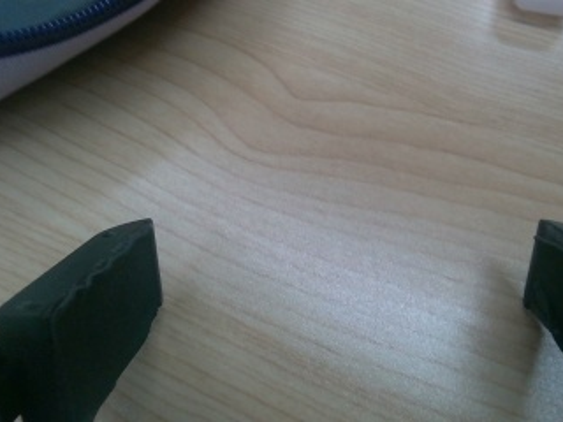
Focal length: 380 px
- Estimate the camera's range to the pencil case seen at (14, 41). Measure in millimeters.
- 100 millimeters
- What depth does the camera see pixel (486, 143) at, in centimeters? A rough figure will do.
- 12 centimeters
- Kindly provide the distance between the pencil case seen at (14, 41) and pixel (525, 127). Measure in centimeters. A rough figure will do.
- 15 centimeters
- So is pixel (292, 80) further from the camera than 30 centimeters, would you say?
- no
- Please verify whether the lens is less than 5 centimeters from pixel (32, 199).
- no
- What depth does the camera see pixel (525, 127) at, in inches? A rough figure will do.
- 5 inches
